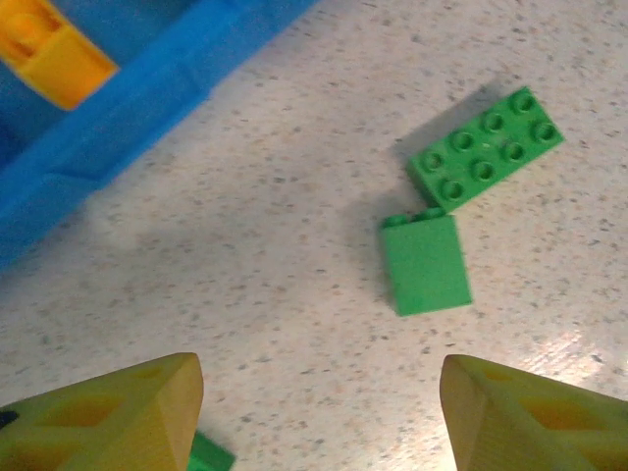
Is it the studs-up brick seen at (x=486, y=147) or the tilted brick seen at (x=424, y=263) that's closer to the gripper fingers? The tilted brick
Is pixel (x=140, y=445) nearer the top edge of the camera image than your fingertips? No
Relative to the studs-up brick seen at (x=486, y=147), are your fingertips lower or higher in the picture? Lower
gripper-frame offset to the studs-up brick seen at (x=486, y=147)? Right: 75 mm, then up: 30 mm, then forward: 106 mm
